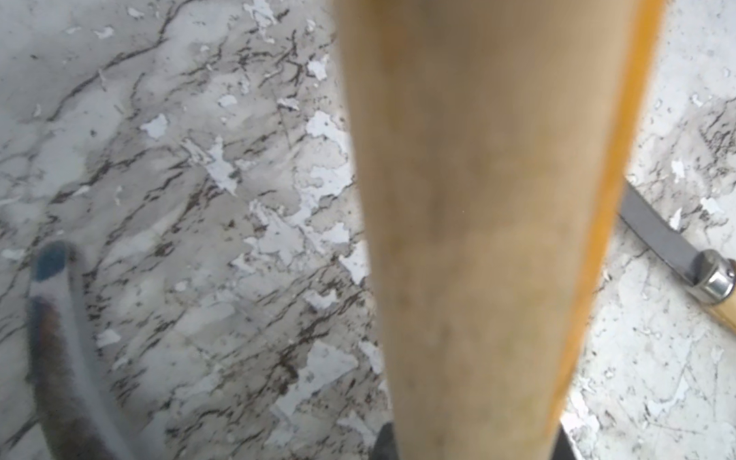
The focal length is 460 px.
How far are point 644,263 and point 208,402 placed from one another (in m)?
0.148

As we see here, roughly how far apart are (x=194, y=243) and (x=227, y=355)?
30 mm

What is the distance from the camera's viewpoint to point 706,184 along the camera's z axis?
168mm

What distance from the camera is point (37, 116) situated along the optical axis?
0.142 meters

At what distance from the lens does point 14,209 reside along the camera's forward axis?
0.451 feet

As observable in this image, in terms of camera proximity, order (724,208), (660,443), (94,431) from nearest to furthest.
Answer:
(94,431)
(660,443)
(724,208)

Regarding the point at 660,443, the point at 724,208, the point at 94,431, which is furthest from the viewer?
the point at 724,208

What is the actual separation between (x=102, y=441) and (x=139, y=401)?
0.010 meters

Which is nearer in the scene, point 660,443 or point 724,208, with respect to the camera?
point 660,443

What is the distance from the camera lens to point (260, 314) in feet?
0.458

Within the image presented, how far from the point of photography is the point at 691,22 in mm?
184

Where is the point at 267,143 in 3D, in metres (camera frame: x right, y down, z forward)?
(-0.029, -0.026, 0.148)

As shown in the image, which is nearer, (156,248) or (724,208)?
(156,248)

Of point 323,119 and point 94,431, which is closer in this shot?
point 94,431

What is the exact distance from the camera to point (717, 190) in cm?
16.9

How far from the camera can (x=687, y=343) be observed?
15.4 cm

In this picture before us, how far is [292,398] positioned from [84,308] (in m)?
0.056

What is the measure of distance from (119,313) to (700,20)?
25.2 centimetres

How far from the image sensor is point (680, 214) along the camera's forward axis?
164mm

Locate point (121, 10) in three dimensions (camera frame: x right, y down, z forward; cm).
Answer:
(-7.3, -6.3, 15.0)

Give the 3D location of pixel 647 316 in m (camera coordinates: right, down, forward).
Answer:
(0.101, 0.030, 0.154)

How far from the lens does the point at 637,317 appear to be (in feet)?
0.504

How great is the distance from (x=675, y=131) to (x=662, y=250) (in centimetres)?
5.6
